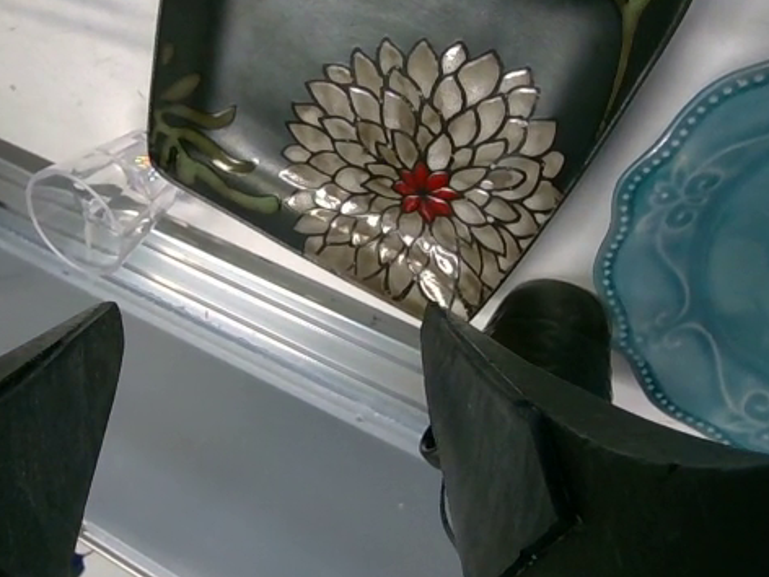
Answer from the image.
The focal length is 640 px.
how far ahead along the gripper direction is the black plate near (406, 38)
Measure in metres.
0.151 m.
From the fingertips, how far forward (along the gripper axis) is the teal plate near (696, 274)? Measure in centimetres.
7.4 cm.
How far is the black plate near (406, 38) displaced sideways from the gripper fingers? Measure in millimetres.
51 mm to the right.
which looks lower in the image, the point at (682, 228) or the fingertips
The fingertips.
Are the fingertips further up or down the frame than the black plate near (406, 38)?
Down.
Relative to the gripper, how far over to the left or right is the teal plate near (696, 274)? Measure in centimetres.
16.9 cm to the right.
